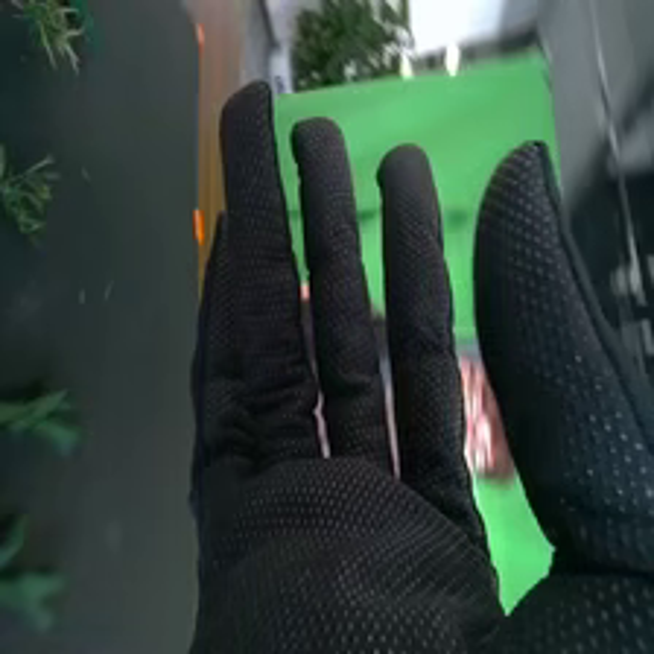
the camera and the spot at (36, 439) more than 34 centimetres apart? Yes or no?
no
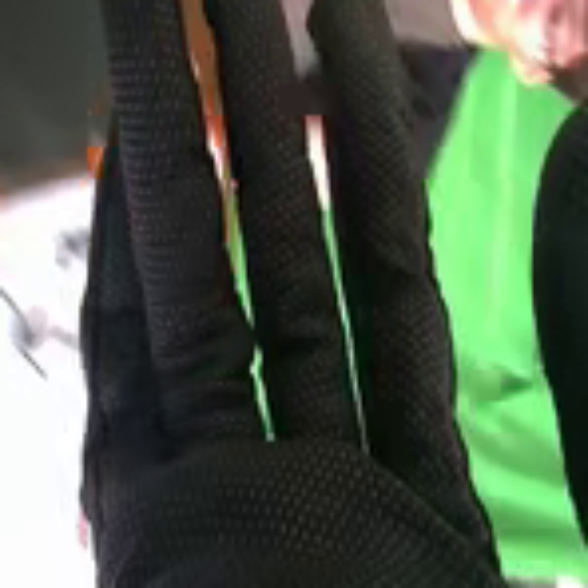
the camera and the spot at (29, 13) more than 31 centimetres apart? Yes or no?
no
